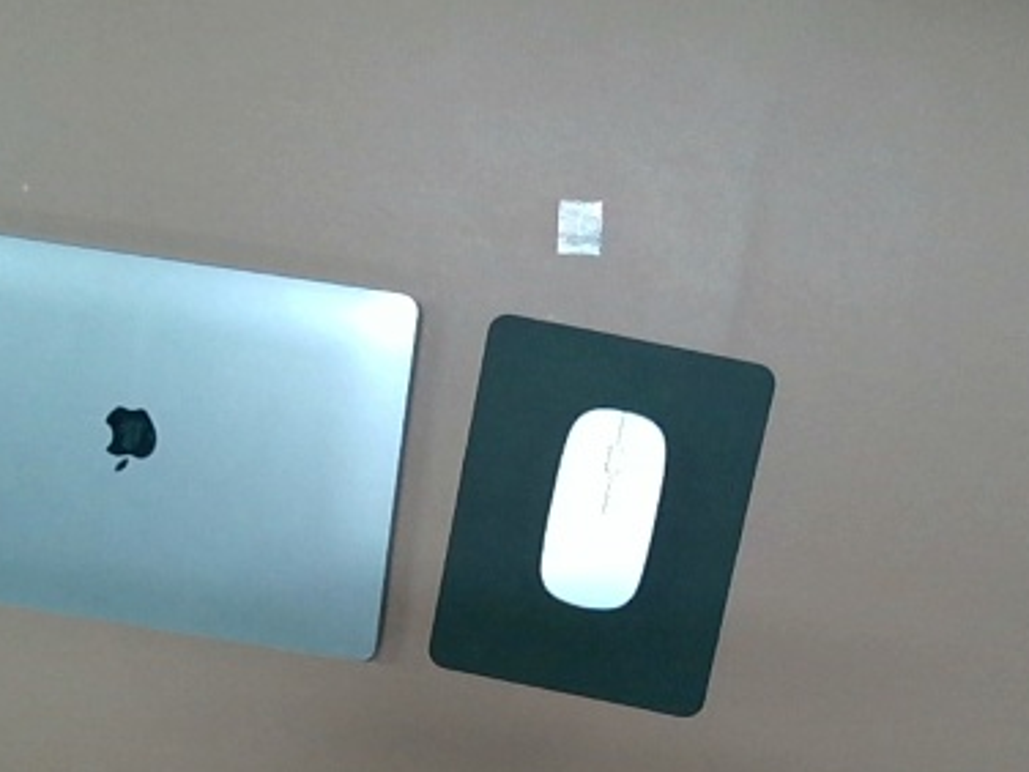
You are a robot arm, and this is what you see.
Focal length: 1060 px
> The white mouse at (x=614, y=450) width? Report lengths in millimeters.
59 mm
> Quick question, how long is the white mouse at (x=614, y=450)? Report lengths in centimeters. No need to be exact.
11 cm
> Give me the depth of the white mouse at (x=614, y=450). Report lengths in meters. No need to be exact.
0.60 m
